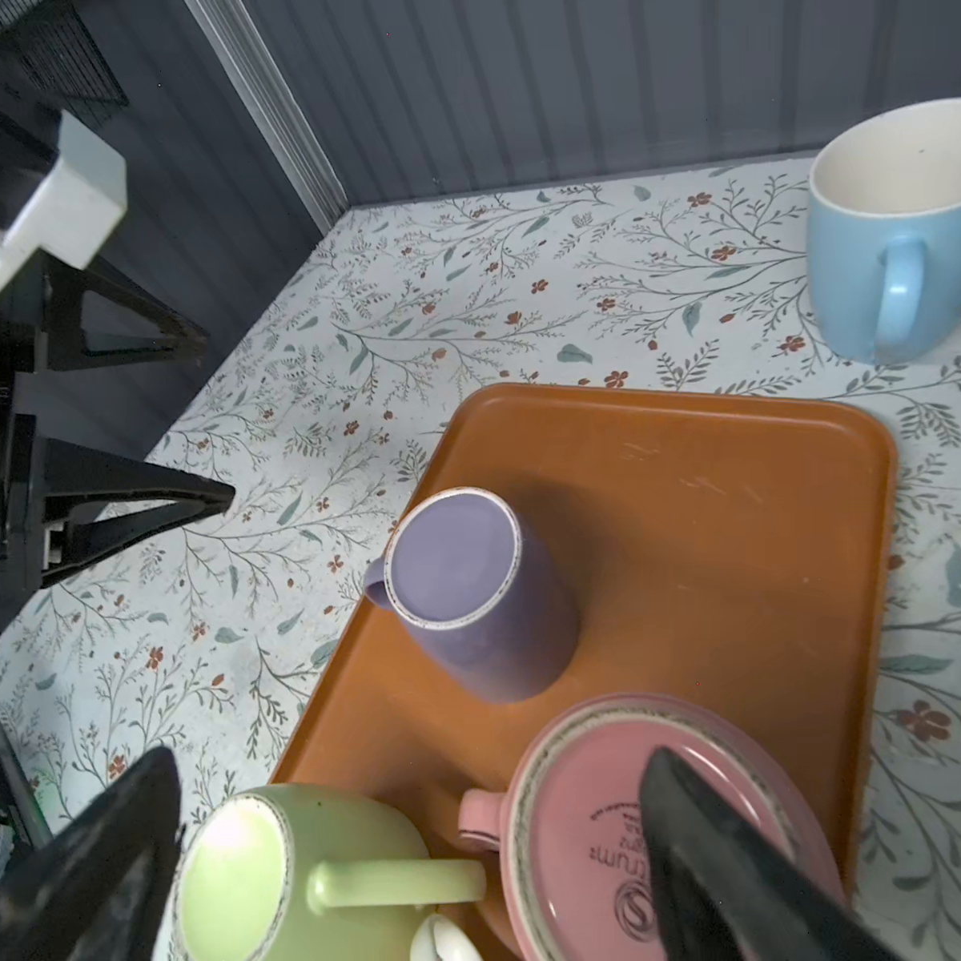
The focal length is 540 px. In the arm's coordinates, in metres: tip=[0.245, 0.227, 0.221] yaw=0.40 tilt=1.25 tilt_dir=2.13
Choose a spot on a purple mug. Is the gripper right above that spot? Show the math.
Purple mug: at (467, 578)
Where the gripper would land: (543, 862)
Offset right in the image ≈ -0.025 m
Offset up in the image ≈ 0.110 m
Image right, in the arm's axes = (cos(yaw), sin(yaw)) = (cos(0.40), sin(0.40)) = (0.921, 0.389)
Image up, in the arm's axes = (-sin(yaw), cos(yaw)) = (-0.389, 0.921)
Move = offset right × image right + offset up × image up = -0.025 × (0.921, 0.389) + 0.110 × (-0.389, 0.921) = (-0.066, 0.092) m
Goal = tip + move = (0.245, 0.227) + (-0.066, 0.092) = (0.179, 0.319) m
Distance to move = √((-0.066)² + 0.092²) = 0.113 m
Lined up (within 0.02 m)? 0.113 ≥ 0.02, so no
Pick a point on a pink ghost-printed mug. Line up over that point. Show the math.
Pink ghost-printed mug: at (563, 822)
Where the gripper would land: (543, 862)
Offset right in the image ≈ 0.007 m
Offset up in the image ≈ 0.009 m
Image right, in the arm's axes = (cos(yaw), sin(yaw)) = (cos(0.40), sin(0.40)) = (0.921, 0.389)
Image up, in the arm's axes = (-sin(yaw), cos(yaw)) = (-0.389, 0.921)
Move = offset right × image right + offset up × image up = 0.007 × (0.921, 0.389) + 0.009 × (-0.389, 0.921) = (0.003, 0.011) m
Goal = tip + move = (0.245, 0.227) + (0.003, 0.011) = (0.248, 0.238) m
Distance to move = √(0.003² + 0.011²) = 0.011 m
Lined up before the move (within 0.02 m)? 0.011 < 0.02, so yes
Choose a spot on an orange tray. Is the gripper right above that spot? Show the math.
Orange tray: at (707, 512)
Where the gripper would land: (543, 862)
Offset right in the image ≈ 0.096 m
Offset up in the image ≈ 0.163 m
Image right, in the arm's axes = (cos(yaw), sin(yaw)) = (cos(0.40), sin(0.40)) = (0.921, 0.389)
Image up, in the arm's axes = (-sin(yaw), cos(yaw)) = (-0.389, 0.921)
Move = offset right × image right + offset up × image up = 0.096 × (0.921, 0.389) + 0.163 × (-0.389, 0.921) = (0.025, 0.187) m
Goal = tip + move = (0.245, 0.227) + (0.025, 0.187) = (0.270, 0.414) m
Distance to move = √(0.025² + 0.187²) = 0.189 m
Lined up (within 0.02 m)? 0.189 ≥ 0.02, so no
